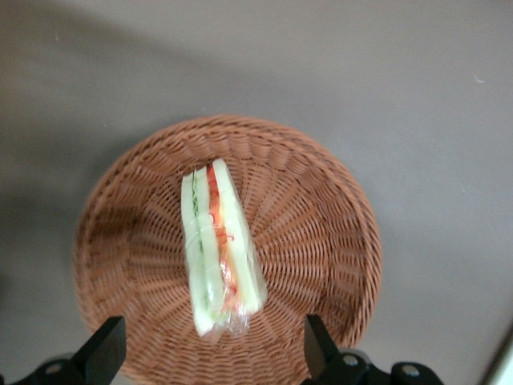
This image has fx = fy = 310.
- Keeping the sandwich near (x=217, y=249) where it is, which way must the basket near (x=321, y=216) be moved to reach it, right or left?
- left
- Is the sandwich near (x=217, y=249) narrow enough to grasp if the fingers open to 8 cm? Return a boolean.
- true
